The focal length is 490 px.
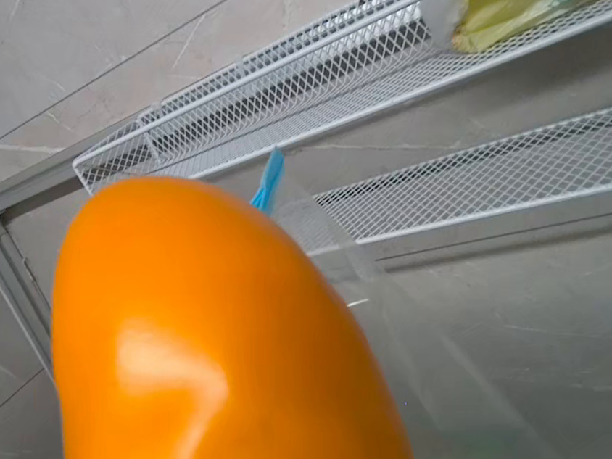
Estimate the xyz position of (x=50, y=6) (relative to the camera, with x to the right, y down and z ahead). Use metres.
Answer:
(-0.265, -0.212, 0.486)

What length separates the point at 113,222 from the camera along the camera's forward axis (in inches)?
3.14

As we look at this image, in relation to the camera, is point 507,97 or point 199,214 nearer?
point 199,214

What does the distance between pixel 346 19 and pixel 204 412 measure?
1.174 feet

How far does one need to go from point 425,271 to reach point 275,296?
1.322ft

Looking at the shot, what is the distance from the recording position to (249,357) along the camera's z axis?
0.067 m

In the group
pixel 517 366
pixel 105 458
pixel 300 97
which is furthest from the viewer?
pixel 517 366

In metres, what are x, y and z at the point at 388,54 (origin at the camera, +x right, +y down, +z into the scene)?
(0.057, -0.118, 0.377)

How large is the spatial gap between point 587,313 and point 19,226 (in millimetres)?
662

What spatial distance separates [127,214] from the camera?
3.17 inches

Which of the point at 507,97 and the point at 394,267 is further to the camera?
the point at 394,267

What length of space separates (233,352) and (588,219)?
1.313 ft

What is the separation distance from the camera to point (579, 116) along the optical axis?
373mm

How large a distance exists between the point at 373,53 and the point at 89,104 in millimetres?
313

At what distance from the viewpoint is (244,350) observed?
0.068 metres

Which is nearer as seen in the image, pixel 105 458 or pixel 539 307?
pixel 105 458

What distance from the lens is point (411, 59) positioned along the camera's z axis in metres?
0.361

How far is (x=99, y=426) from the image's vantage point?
6.8cm

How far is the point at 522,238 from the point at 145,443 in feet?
1.337

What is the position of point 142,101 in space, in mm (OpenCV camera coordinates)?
(-171, -122, 492)

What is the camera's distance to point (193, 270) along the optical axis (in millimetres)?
73

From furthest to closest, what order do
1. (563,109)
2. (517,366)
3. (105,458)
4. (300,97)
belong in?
(517,366)
(300,97)
(563,109)
(105,458)

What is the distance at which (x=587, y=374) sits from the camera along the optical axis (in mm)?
443
